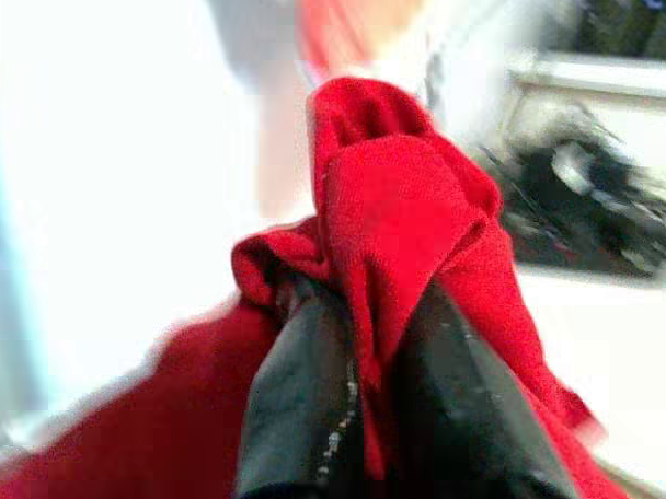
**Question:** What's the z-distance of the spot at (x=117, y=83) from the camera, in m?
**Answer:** approximately 0.252 meters

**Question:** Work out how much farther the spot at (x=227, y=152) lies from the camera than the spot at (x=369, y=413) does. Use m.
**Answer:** approximately 0.270 meters

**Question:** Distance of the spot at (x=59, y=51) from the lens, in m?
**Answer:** approximately 0.224 meters

